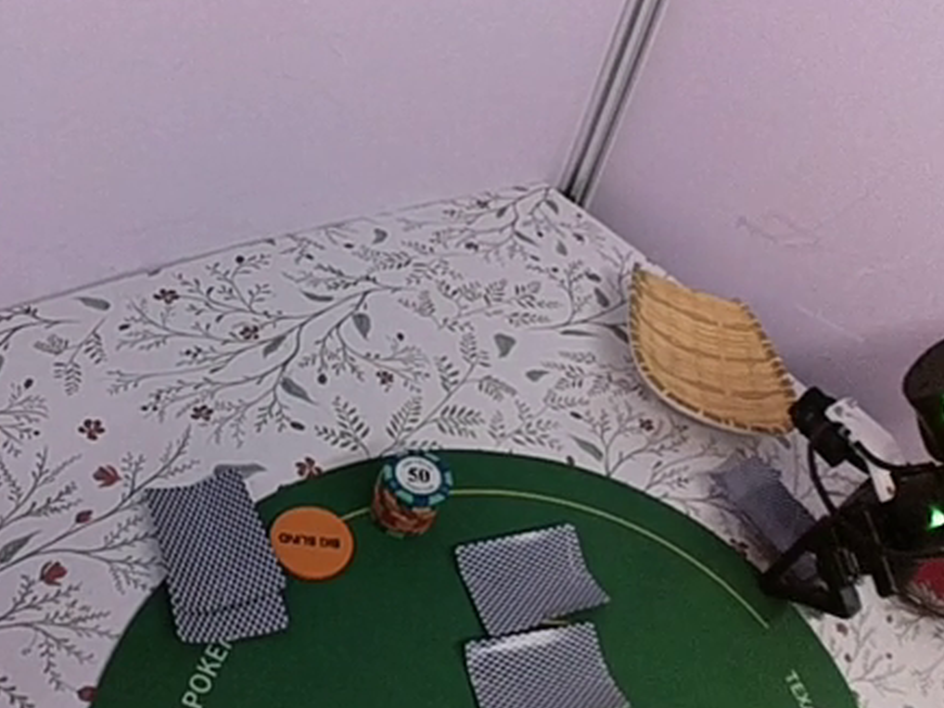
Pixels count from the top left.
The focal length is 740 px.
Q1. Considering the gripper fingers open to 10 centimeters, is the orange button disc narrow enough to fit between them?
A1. yes

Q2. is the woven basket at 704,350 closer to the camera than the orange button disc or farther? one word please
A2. farther

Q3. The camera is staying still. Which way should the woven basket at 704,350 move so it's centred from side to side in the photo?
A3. left

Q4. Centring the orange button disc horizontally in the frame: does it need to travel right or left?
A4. right

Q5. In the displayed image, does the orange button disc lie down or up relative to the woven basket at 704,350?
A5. down

